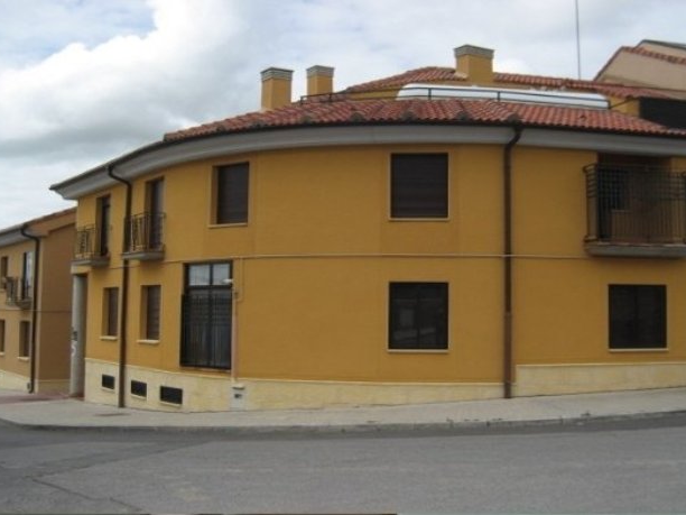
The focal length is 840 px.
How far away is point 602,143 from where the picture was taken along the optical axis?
1640cm

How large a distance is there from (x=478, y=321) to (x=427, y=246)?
1700 millimetres

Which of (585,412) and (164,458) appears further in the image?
(585,412)

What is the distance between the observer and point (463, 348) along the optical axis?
1570 cm

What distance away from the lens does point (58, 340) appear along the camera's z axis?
29.3m

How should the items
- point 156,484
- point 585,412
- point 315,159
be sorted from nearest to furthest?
1. point 156,484
2. point 585,412
3. point 315,159

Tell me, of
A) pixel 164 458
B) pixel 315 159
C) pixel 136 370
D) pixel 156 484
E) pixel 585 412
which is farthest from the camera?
pixel 136 370

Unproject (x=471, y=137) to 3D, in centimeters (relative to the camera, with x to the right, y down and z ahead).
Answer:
(242, -226, 1583)

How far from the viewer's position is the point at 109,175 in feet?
70.1

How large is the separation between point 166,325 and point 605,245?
375 inches

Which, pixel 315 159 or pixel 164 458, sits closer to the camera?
pixel 164 458

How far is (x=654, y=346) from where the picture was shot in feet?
54.9

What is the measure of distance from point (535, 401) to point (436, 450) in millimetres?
4879

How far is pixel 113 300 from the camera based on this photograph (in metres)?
22.4

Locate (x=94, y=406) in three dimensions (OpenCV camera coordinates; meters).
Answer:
(-6.26, 3.76, 21.28)

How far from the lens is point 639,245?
16.1m

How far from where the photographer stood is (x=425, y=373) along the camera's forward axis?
1570cm

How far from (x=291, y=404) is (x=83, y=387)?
1155cm

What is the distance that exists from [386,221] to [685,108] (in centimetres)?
813

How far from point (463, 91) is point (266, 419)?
9329 millimetres

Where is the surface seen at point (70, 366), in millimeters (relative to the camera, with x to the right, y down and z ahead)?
(-9396, 3743, 29079)

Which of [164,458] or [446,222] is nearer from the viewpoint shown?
[164,458]

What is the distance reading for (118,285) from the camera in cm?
2159
